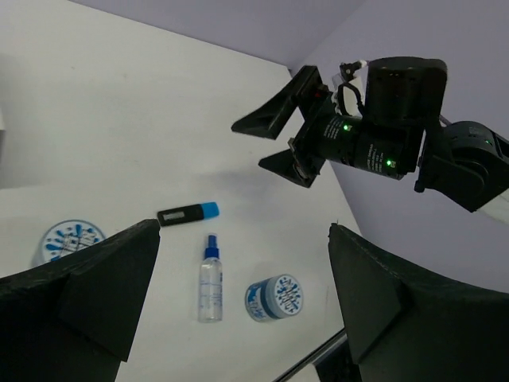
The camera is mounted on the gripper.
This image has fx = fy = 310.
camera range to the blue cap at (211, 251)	476 mm.
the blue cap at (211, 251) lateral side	Left.
